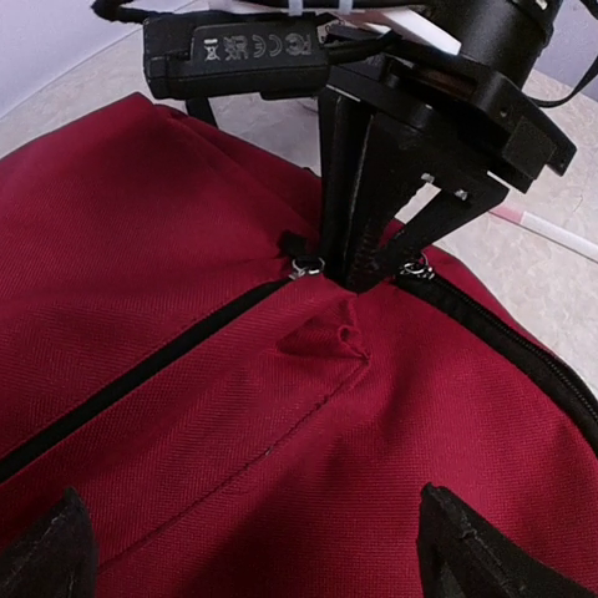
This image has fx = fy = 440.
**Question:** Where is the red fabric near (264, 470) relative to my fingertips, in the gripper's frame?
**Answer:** Right 0.4 cm, down 2.7 cm, forward 3.9 cm

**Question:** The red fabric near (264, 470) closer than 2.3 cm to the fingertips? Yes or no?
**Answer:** No

